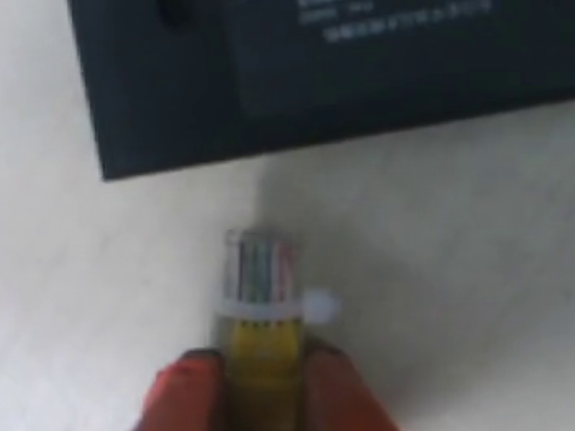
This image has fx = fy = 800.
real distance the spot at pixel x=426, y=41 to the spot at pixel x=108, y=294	64 millimetres
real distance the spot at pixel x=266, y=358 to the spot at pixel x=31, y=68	57 millimetres
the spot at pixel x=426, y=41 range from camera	92 millimetres
